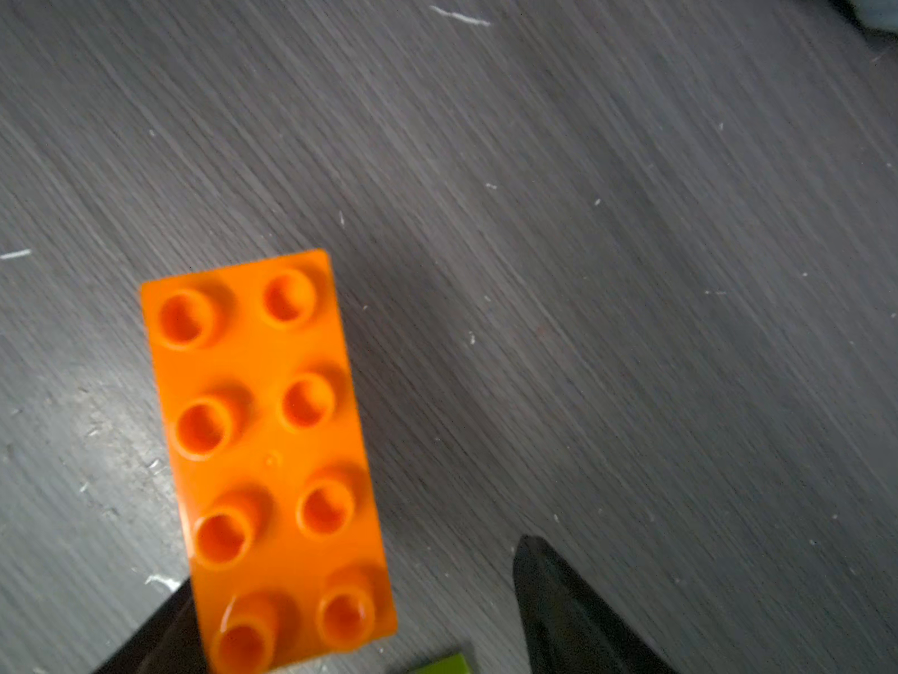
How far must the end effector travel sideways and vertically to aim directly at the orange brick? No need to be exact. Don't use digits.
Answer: Two centimetres to the left and five centimetres up.
